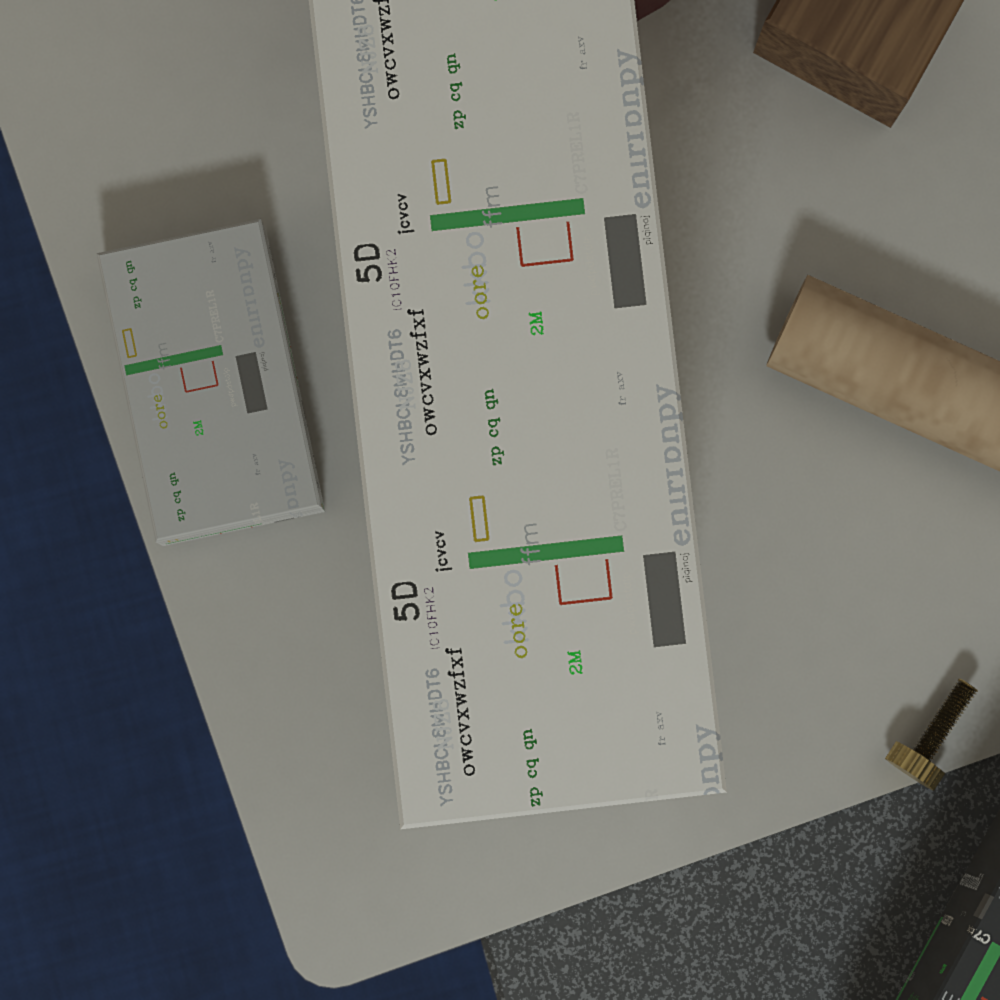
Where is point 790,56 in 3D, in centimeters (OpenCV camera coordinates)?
(7.2, -11.0, 81.7)

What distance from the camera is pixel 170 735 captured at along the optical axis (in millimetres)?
1655

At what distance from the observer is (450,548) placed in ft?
1.988

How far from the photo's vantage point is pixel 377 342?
0.608 metres

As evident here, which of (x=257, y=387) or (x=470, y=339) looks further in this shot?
(x=257, y=387)

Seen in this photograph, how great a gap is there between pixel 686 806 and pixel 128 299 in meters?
0.186

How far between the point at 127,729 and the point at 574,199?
3.537 feet

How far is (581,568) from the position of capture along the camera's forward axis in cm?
60.6

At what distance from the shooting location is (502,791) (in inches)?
23.74

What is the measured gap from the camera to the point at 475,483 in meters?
0.607

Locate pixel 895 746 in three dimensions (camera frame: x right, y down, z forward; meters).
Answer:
(0.097, 0.061, 0.814)

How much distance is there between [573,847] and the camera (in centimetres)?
82.2

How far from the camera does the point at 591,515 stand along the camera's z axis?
60.6cm

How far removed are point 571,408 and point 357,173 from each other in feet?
0.193

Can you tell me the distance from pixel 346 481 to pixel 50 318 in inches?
34.13

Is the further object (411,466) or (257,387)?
(257,387)

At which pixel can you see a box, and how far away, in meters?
(516, 406), 0.608 meters
